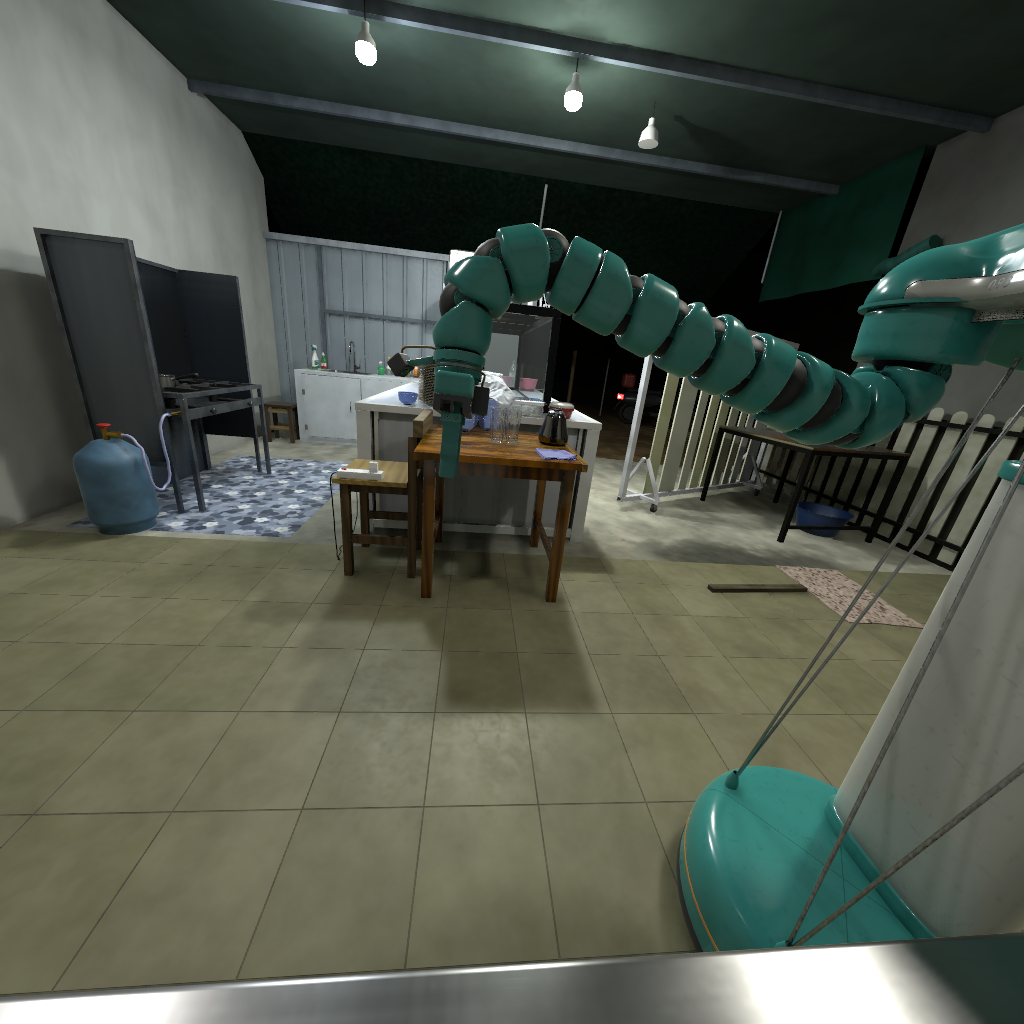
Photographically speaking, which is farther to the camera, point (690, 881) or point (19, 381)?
point (19, 381)

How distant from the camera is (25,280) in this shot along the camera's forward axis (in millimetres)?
2214

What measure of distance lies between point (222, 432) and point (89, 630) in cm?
229.7

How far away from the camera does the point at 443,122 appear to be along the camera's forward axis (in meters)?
3.520

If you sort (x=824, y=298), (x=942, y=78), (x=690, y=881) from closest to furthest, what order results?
(x=690, y=881) < (x=942, y=78) < (x=824, y=298)

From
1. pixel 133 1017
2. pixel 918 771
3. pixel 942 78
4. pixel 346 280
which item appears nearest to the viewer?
pixel 133 1017

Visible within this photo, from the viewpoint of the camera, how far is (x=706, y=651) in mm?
1763

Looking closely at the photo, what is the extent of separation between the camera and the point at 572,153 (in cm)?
384.6

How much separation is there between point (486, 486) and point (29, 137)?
10.161 feet

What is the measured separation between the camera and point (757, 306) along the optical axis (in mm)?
13141

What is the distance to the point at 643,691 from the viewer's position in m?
1.504

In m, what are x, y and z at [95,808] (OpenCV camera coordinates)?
(-0.999, 0.711, 0.973)

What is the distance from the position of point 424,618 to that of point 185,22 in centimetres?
422.3

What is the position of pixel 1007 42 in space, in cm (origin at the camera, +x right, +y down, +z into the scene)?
(273.2, -258.8, 223.6)

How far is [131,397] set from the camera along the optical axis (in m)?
2.345

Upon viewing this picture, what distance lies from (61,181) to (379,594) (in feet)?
10.162

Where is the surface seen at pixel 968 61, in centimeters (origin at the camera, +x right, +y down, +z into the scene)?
(268.3, -264.8, 238.4)

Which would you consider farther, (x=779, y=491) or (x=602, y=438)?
(x=602, y=438)

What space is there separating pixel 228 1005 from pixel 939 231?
509.1 cm

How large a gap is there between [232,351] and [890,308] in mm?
3874

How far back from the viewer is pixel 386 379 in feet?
14.955

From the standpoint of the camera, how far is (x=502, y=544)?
8.526ft

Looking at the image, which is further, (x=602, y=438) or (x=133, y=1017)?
(x=602, y=438)
